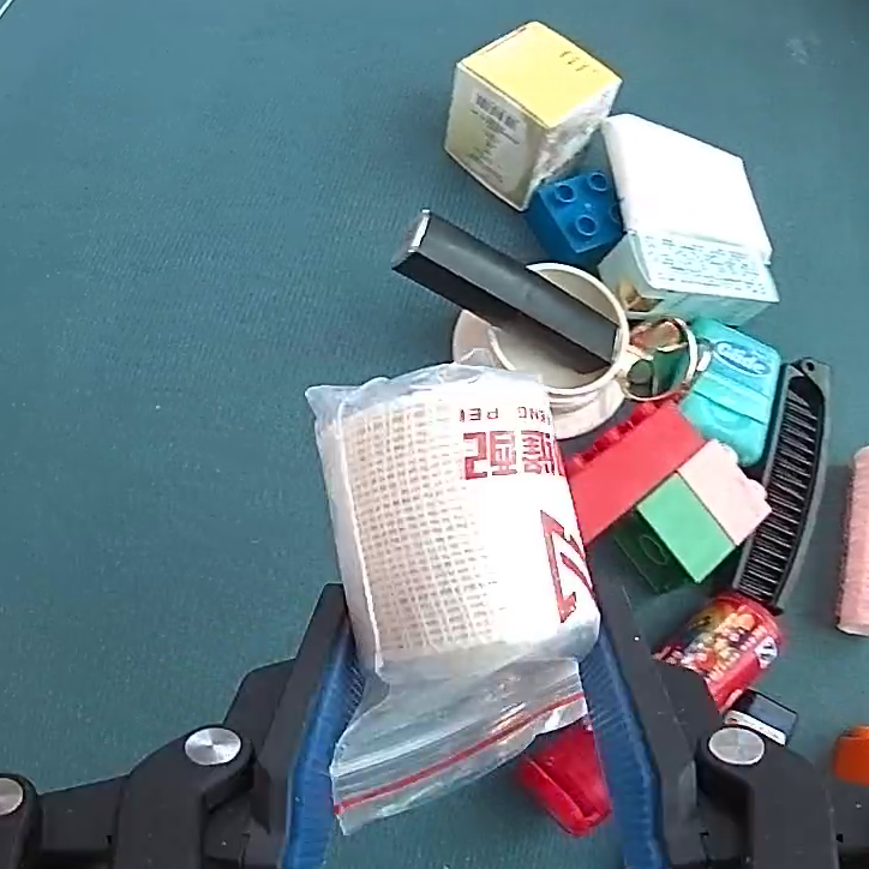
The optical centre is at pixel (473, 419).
Prompt: Estimate the camera-relative 3D coordinates of the black comb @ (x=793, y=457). Units: millimeters. Axes: x right, y down, z forward.
Response: 119, 15, 250

Prompt: Assuming the axes x right, y down, z forward, what is the location of the bagged gauze roll in millimeters relative to the camera?
Response: -2, 15, 101

